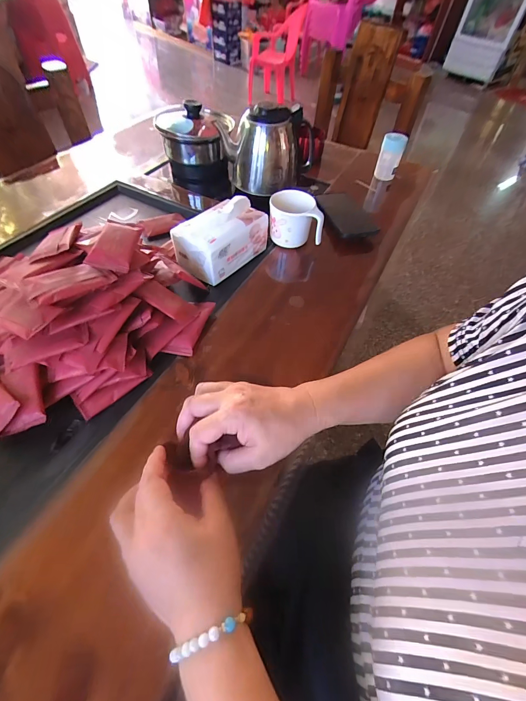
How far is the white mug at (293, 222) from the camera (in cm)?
55.2
